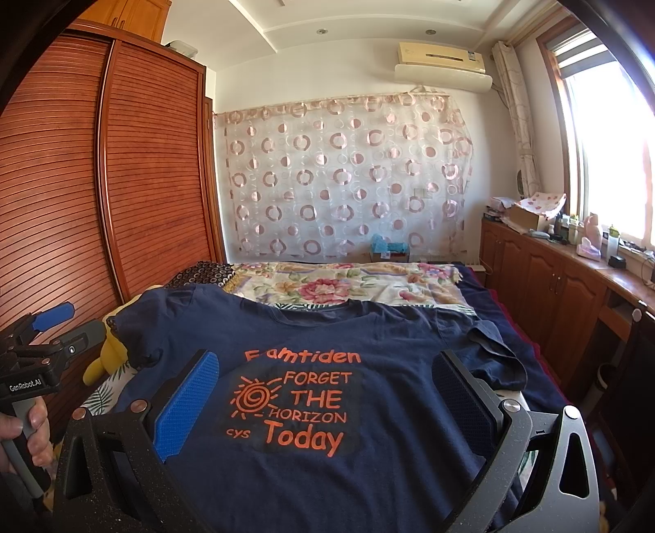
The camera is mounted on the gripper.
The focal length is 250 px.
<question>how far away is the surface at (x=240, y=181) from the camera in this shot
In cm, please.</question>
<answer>211</answer>
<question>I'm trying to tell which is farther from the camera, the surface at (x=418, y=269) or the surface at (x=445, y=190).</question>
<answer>surface at (x=445, y=190)</answer>
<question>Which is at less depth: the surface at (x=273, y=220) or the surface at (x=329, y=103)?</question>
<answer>surface at (x=329, y=103)</answer>
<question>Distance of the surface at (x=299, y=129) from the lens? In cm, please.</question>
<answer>187</answer>
